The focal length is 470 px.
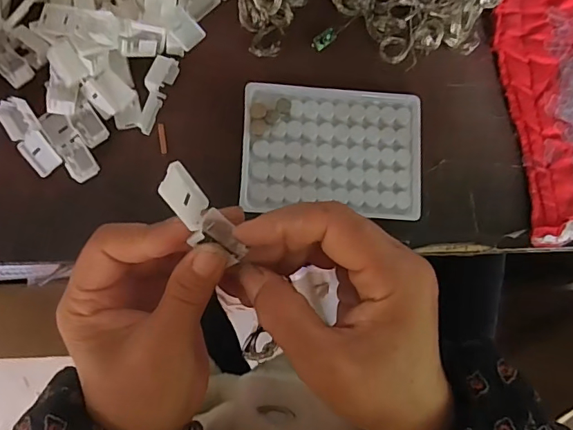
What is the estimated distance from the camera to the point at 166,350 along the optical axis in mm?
215

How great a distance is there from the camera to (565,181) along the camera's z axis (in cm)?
36.1

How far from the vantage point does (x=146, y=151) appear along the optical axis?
33.5cm

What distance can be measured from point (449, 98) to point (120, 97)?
24.5 cm

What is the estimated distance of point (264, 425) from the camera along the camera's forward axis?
270mm

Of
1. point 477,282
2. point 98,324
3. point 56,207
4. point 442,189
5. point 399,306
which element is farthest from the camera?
point 477,282

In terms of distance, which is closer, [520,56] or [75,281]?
[75,281]

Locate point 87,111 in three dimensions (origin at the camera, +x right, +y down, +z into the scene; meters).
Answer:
(-0.139, -0.072, 0.326)

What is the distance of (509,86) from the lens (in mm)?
370

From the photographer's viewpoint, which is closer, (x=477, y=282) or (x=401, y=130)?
(x=401, y=130)

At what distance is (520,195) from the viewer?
1.181 ft

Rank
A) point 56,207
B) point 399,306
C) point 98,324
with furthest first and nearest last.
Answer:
1. point 56,207
2. point 98,324
3. point 399,306

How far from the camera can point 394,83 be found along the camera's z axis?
0.37 meters

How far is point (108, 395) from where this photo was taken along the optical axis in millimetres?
216

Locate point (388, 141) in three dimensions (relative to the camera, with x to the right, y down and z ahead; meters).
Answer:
(0.076, -0.054, 0.348)

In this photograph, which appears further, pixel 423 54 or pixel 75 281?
pixel 423 54

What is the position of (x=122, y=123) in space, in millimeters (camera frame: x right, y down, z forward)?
(-116, -65, 333)

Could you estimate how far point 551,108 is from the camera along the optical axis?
0.37m

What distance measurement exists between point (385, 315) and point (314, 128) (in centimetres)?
18.2

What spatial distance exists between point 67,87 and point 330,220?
0.738 feet

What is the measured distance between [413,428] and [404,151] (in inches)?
7.98

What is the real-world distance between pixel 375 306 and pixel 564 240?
9.36 inches

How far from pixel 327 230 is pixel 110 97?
203 mm
